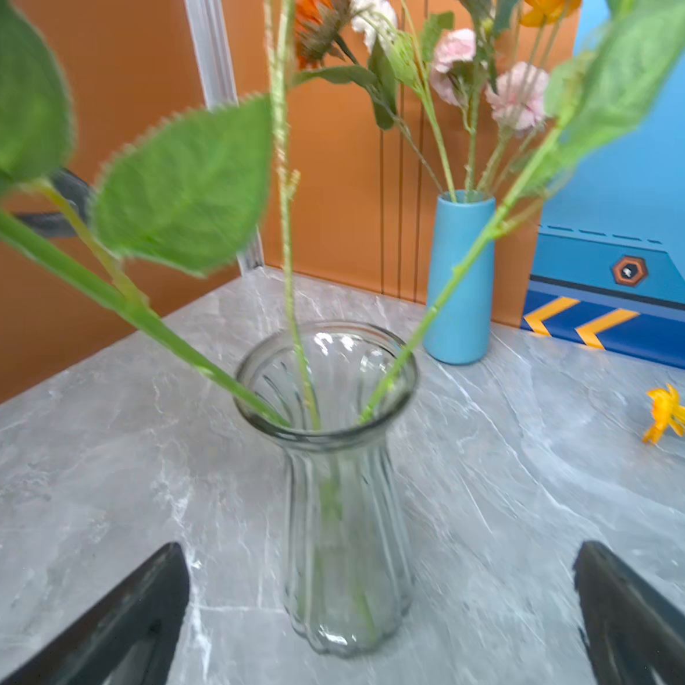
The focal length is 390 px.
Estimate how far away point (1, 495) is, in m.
0.405
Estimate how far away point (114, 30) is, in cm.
59.4
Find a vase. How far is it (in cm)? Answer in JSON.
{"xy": [343, 513], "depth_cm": 22.4}
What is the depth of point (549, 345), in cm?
61.6
